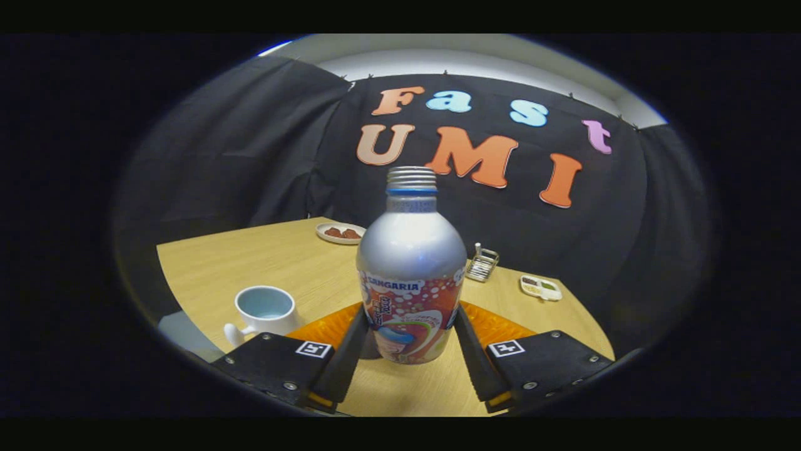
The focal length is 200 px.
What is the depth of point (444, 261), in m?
0.103
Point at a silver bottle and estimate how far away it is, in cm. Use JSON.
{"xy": [413, 252], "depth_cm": 10.1}
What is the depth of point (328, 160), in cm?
100.5
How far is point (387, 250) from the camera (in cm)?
10.4
